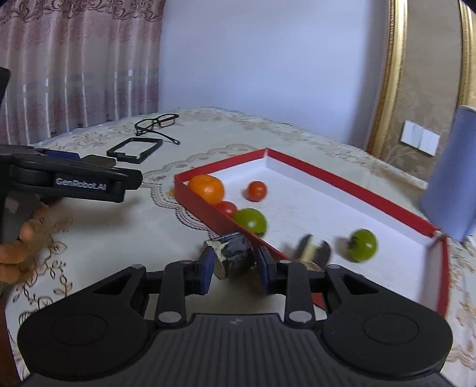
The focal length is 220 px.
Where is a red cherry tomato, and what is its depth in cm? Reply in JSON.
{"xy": [256, 190], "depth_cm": 27.8}
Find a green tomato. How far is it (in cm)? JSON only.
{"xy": [362, 245], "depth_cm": 19.2}
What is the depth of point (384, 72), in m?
0.613
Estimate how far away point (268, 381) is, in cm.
3.5
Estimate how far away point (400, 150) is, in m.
0.706
